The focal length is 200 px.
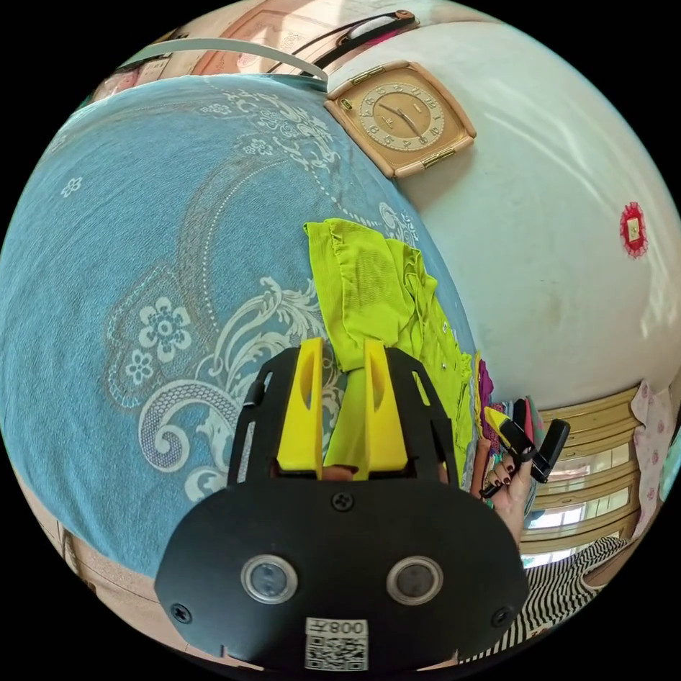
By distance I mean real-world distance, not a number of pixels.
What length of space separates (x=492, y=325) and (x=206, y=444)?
1267 mm

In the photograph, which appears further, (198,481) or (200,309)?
(200,309)

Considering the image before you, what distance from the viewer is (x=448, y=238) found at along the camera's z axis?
28.67 inches

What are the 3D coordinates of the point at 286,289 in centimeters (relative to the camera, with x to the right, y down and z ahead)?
(-5.4, -5.1, 19.4)

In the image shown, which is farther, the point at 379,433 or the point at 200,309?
the point at 200,309

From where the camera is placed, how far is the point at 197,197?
13.4 cm

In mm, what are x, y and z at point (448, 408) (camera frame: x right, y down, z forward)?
(293, 181, 480)

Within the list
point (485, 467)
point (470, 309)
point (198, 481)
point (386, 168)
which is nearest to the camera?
point (198, 481)

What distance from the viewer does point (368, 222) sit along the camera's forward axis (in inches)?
14.24

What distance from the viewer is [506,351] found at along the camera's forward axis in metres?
1.020

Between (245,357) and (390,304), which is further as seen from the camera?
(390,304)

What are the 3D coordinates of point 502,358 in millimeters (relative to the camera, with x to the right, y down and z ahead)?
(1065, 110, 1071)

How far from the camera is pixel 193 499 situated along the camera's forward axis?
0.288 ft

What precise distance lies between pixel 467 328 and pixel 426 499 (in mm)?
1080

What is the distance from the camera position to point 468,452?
637mm

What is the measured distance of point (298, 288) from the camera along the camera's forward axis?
0.206 metres

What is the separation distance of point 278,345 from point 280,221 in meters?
0.146

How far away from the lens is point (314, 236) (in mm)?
224

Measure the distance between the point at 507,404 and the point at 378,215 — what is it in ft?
5.053

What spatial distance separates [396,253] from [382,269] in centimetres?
10.8

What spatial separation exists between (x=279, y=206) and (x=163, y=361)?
0.208 metres

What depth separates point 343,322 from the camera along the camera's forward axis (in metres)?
0.231

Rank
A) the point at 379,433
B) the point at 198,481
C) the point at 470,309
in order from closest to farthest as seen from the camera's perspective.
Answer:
the point at 379,433 → the point at 198,481 → the point at 470,309
